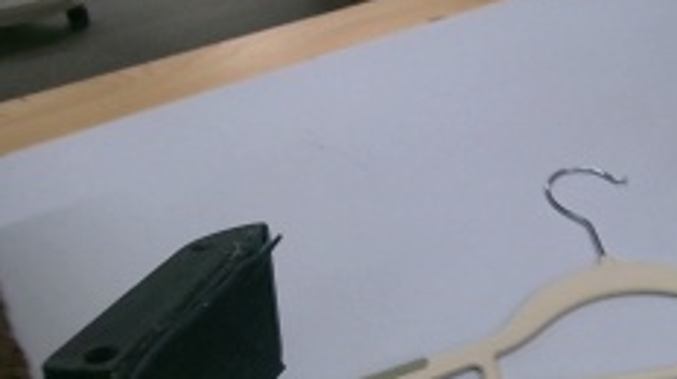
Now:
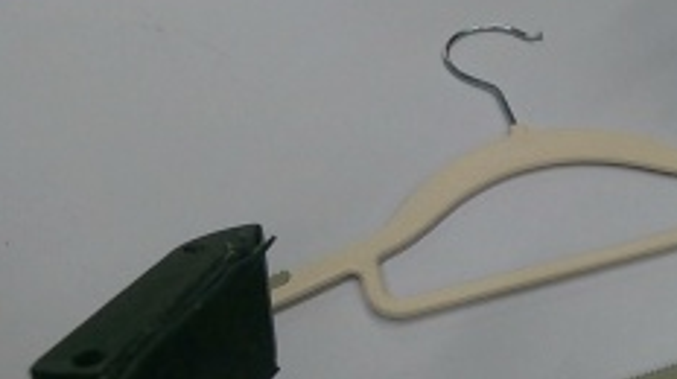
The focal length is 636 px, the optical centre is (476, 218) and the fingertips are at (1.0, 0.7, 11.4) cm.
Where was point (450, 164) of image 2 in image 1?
[552, 284]
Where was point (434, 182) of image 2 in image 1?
[539, 297]
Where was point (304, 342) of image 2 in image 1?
out of view
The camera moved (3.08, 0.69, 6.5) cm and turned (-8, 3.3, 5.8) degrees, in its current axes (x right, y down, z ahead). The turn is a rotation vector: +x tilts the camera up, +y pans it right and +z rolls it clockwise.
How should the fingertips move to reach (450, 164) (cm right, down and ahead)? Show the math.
In image 1: (552, 284)
Lens distortion: small
Corrected for the turn = (552, 284) rotated by (8, -3.3, -5.8) degrees = (517, 189)
Parallax in x = 517 - 450 = 67 px
Pixels from centre = 517 - 476 = 41 px
Depth = (focal length · move right - pixels from centre · move ahead) / parallax = (636 · 3.08 - 41 · 6.5) / 67 = (1958.88 - 266.5) / 67 = 1692.38 / 67 = 25.3 cm
Right of the camera = (x - centre x) · depth / focal length = (450 - 476) · 25.3 / 636 = -1.0 cm
Down from the camera = (y - centre y) · depth / focal length = (164 - 218) · 25.3 / 636 = -2.1 cm
From the fingertips = (right, down, depth) - fingertips = (-1.0, -2.1, 25.3) - (1.0, 0.7, 11.4) = (-2.0, -2.8, 13.9) cm
Would the fingertips close on that exact spot? no
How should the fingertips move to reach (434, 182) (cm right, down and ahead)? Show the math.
In image 1: (539, 297)
Lens distortion: small
Corrected for the turn = (539, 297) rotated by (8, -3.3, -5.8) degrees = (505, 203)
Parallax in x = 505 - 434 = 71 px
Pixels from centre = 505 - 476 = 29 px
Depth = (focal length · move right - pixels from centre · move ahead) / parallax = (636 · 3.08 - 29 · 6.5) / 71 = (1958.88 - 188.5) / 71 = 1770.38 / 71 = 24.9 cm
Right of the camera = (x - centre x) · depth / focal length = (434 - 476) · 24.9 / 636 = -1.6 cm
Down from the camera = (y - centre y) · depth / focal length = (182 - 218) · 24.9 / 636 = -1.4 cm
From the fingertips = (right, down, depth) - fingertips = (-1.6, -1.4, 24.9) - (1.0, 0.7, 11.4) = (-2.6, -2.1, 13.5) cm
Would the fingertips close on that exact spot? no
